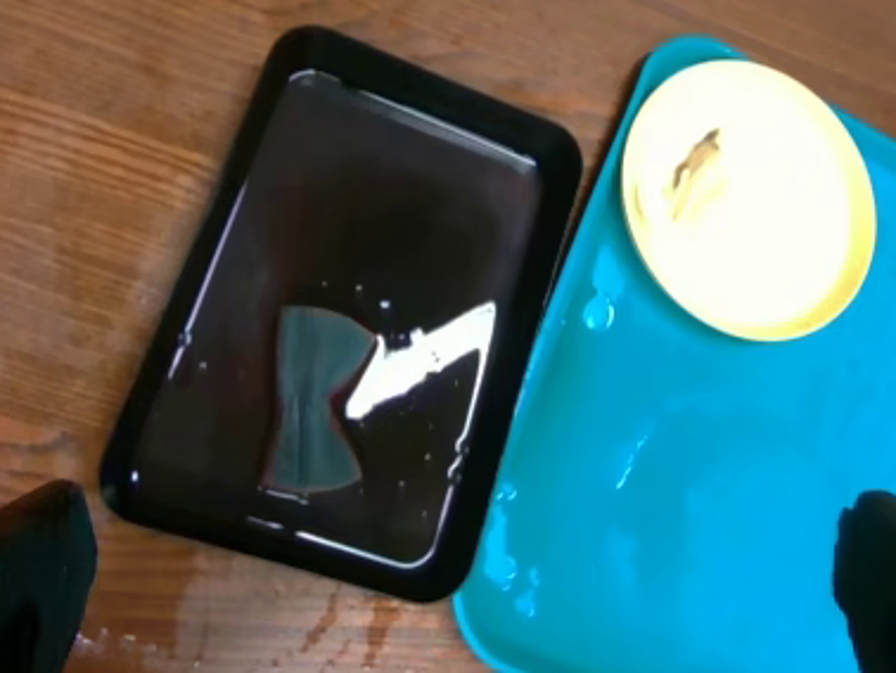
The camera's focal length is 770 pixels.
**Measured against the black rectangular tray at (394, 155), does the pale yellow-green plate at (752, 200) sit left or right in the frame?**
Right.

**Is the pale yellow-green plate at (752, 200) wider than 20 inches across? Return a boolean.**
False

**Is the gripper opening of 17 inches too narrow to fit around the black rectangular tray at (394, 155)? Return a boolean.**
False

**If someone slid the turquoise tray at (823, 489) over to the pale yellow-green plate at (752, 200), would it travel up or down in the frame?**
Up.

**To get to the black rectangular tray at (394, 155), what vertical direction in the photo does the turquoise tray at (823, 489) need to move in?**
Up.

**Which way across the photo must the turquoise tray at (823, 489) be dragged so that it reaches the black rectangular tray at (394, 155)? Answer right or left.**
Left.

